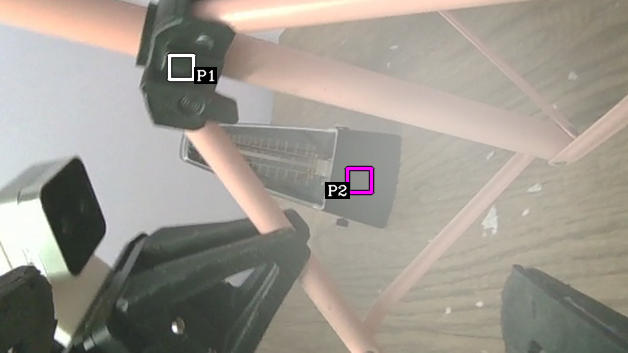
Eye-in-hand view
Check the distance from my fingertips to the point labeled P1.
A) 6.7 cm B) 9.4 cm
B) 9.4 cm
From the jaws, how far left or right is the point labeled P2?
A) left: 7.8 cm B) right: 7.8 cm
B) right: 7.8 cm
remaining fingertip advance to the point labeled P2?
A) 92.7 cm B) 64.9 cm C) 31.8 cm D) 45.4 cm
C) 31.8 cm
